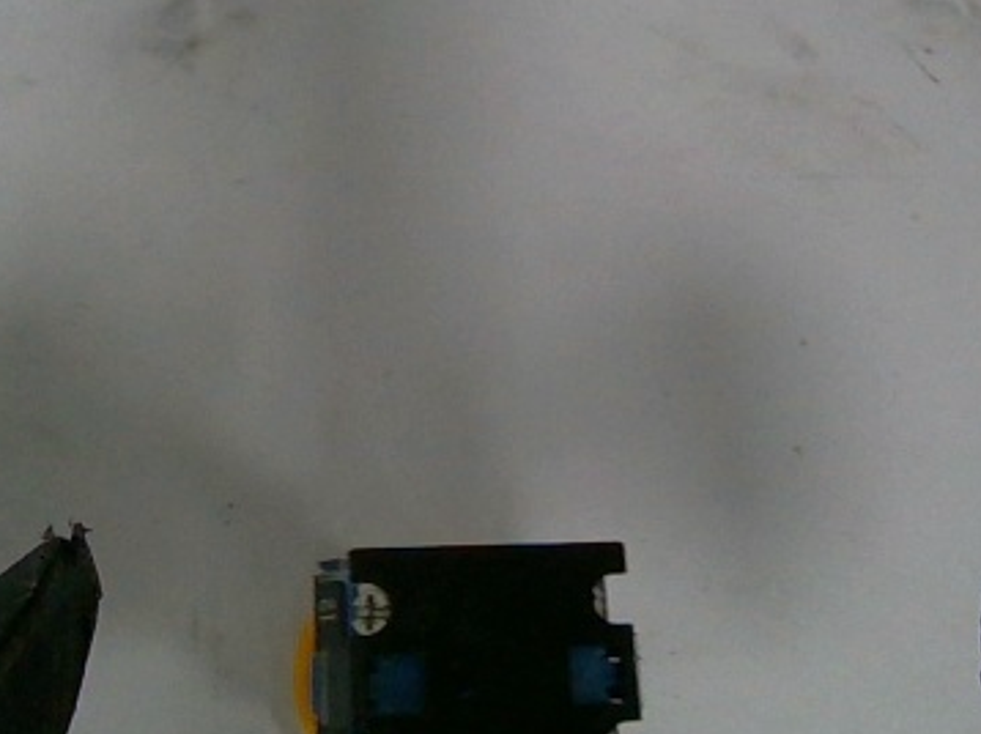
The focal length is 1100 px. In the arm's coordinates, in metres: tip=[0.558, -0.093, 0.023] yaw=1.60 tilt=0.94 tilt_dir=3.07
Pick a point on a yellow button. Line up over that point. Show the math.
Yellow button: at (480, 688)
Spot straight below the gripper: (477, 583)
Offset right in the picture ≈ 0.001 m
Offset up in the picture ≈ -0.011 m
Picture right, in the arm's axes = (cos(yaw), sin(yaw)) = (cos(1.60), sin(1.60)) = (-0.029, 1.000)
Picture up, in the arm's axes = (-sin(yaw), cos(yaw)) = (-1.000, -0.029)
Move = offset right × picture right + offset up × picture up = 0.001 × (-0.029, 1.000) + (-0.011) × (-1.000, -0.029) = (0.011, 0.001) m
New position = tip + move = (0.558, -0.093) + (0.011, 0.001) = (0.569, -0.092) m
Distance to move = √(0.011² + 0.001²) = 0.011 m
Lined up before moving (within 0.02 m)? 0.011 < 0.02, so yes
